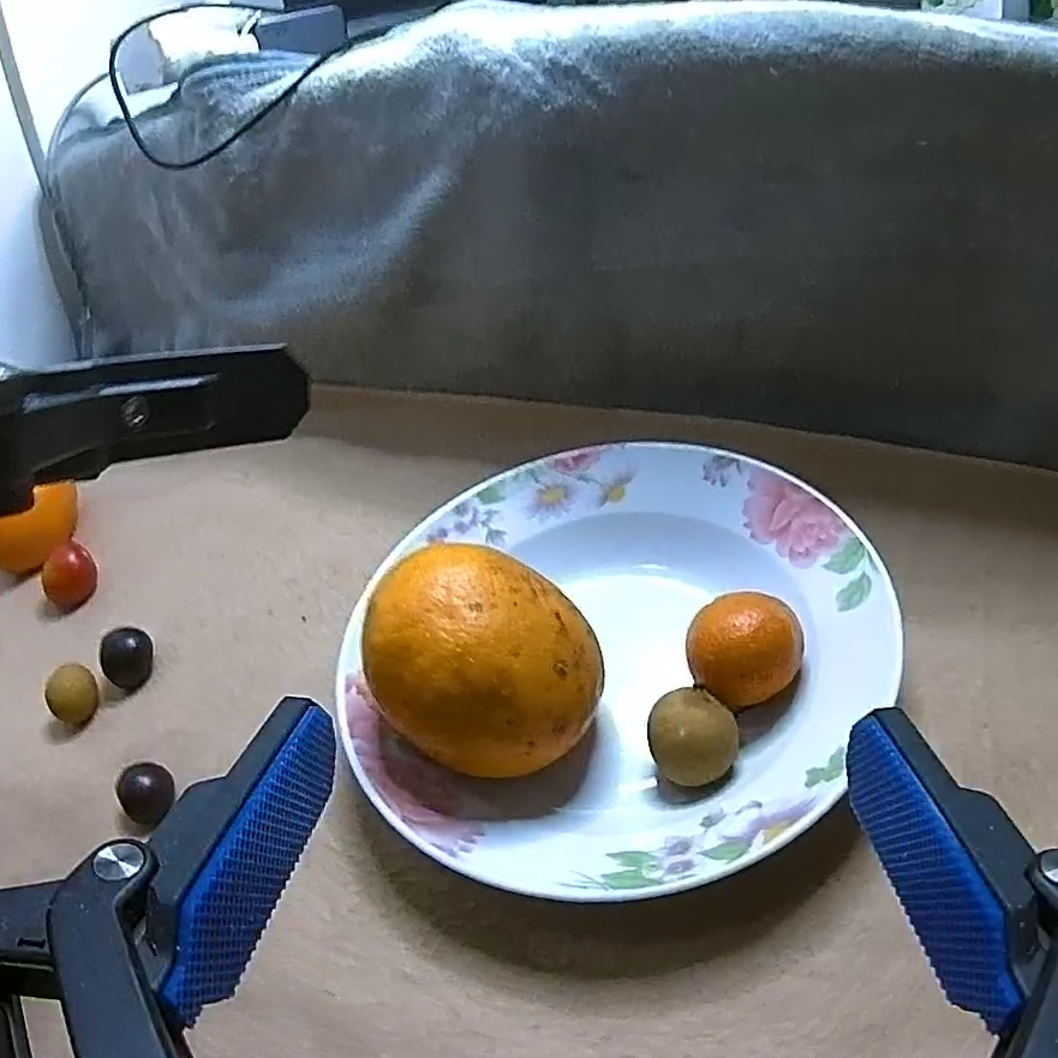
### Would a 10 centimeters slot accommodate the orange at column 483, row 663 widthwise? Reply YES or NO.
YES

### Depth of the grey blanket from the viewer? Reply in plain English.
I'd estimate 21.7 centimeters.

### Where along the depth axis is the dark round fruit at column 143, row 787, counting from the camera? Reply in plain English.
It's 21.7 centimeters away.

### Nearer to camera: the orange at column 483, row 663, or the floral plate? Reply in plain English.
The orange, I think.

